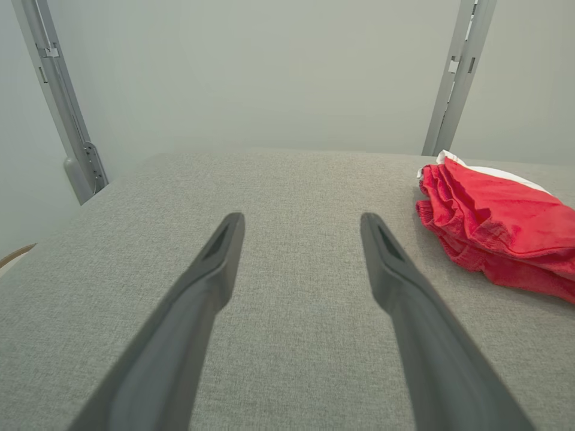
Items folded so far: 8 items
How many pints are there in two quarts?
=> Four pints
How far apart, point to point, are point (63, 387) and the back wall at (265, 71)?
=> about 0.713m
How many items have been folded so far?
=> 8 items
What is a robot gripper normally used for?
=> It is used to grasp and hold objects.
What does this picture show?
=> Two grey gripper fingers reach over a grey fabric-like surface, with a crumpled red cloth on the right and a pale wall behind.
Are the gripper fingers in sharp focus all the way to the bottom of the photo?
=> No, they blur towards the bottom.
